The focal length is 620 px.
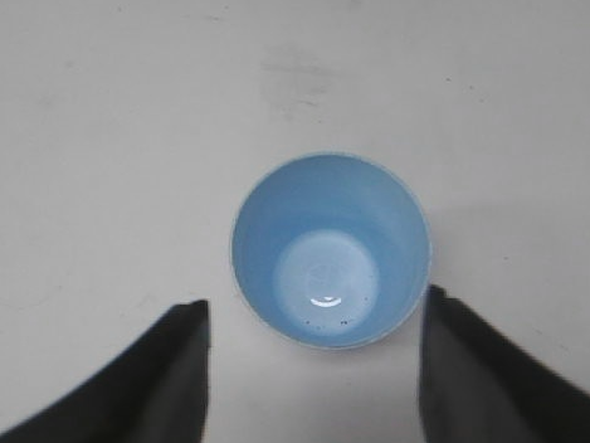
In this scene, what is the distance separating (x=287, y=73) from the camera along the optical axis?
34.0 cm

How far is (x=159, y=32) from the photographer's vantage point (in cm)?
34.9

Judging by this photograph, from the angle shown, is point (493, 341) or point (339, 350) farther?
point (339, 350)

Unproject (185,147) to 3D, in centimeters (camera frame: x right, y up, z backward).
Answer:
(-5.8, 3.9, -33.0)

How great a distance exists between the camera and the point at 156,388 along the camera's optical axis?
90 mm

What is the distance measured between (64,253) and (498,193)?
22.4 centimetres

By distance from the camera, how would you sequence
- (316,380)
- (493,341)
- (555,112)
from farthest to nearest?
(555,112) > (316,380) > (493,341)

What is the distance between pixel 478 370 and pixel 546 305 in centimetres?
23.0

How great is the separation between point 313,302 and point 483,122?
0.438ft

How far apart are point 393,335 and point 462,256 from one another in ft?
0.176

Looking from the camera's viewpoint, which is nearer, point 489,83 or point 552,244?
point 552,244

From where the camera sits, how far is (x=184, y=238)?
12.45 inches

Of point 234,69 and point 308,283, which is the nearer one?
point 308,283

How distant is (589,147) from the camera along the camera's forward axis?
324 mm

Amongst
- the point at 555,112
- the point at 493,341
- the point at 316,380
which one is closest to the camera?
the point at 493,341

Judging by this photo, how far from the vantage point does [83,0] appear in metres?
0.355

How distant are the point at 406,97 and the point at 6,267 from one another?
0.225 meters

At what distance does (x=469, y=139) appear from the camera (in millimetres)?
327

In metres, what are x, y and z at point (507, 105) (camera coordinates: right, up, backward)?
(0.116, 0.063, -0.332)

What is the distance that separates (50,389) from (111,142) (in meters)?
0.126

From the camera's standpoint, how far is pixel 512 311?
0.303m

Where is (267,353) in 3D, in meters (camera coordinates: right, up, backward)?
(-0.013, -0.063, -0.301)

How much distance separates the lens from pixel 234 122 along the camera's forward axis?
0.333 metres
